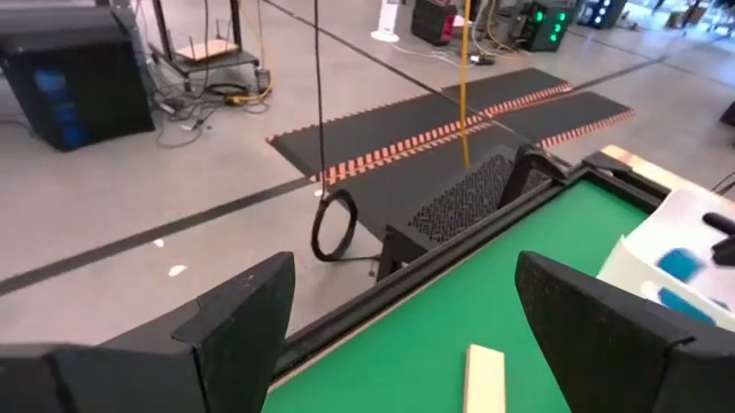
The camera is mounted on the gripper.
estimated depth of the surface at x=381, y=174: 196.4cm.
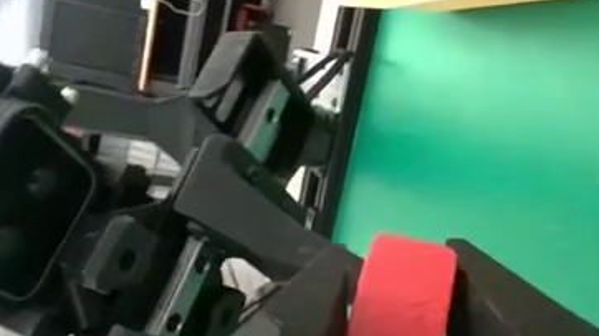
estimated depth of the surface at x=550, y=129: 27.2cm.
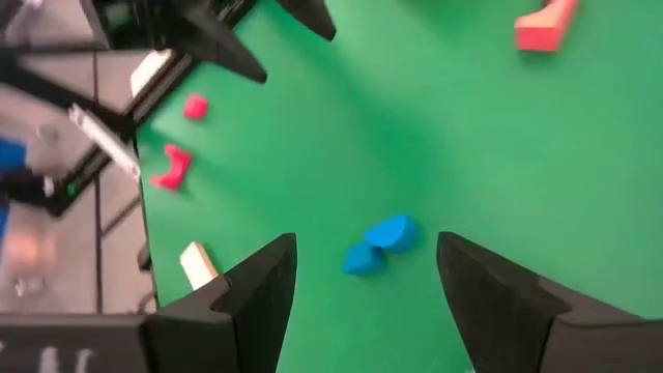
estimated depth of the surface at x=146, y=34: 21.9cm.
